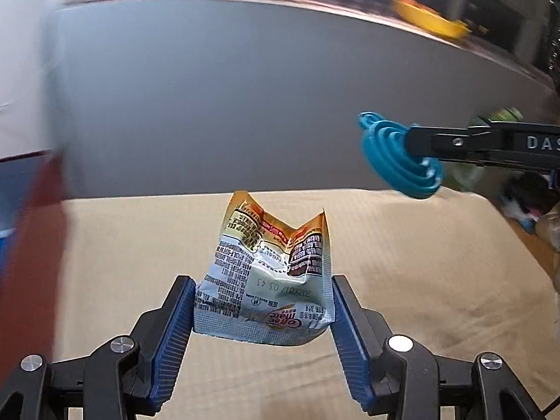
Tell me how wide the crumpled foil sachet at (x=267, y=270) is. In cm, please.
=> About 4.6cm across.
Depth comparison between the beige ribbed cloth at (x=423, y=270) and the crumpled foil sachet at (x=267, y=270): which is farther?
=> The beige ribbed cloth sits farther back.
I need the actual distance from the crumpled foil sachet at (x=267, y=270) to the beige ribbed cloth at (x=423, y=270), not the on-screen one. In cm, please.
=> It comes to 29.7cm.
